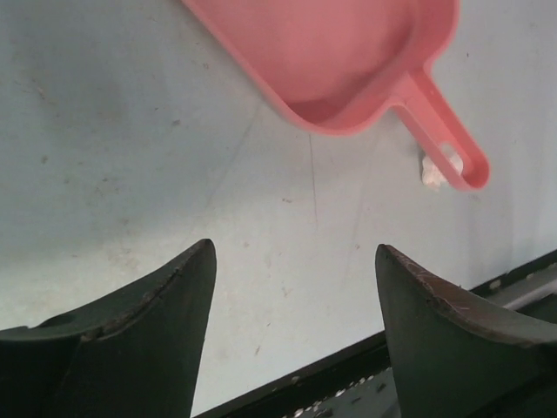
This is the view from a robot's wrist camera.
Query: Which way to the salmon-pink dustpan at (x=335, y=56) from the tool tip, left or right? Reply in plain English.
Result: Pretty sure it's right.
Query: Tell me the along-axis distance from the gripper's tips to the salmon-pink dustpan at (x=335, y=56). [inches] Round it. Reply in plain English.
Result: Estimated 5 in.
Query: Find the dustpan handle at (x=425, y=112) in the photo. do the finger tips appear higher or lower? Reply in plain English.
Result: In the photo, the finger tips appear lower than the dustpan handle at (x=425, y=112).
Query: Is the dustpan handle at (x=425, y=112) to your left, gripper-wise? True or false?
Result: false
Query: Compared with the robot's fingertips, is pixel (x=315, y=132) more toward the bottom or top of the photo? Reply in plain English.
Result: Pixel (x=315, y=132) is nearer the top of the photo than the robot's fingertips.
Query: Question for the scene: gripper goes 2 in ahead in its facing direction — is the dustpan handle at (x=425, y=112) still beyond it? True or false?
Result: true
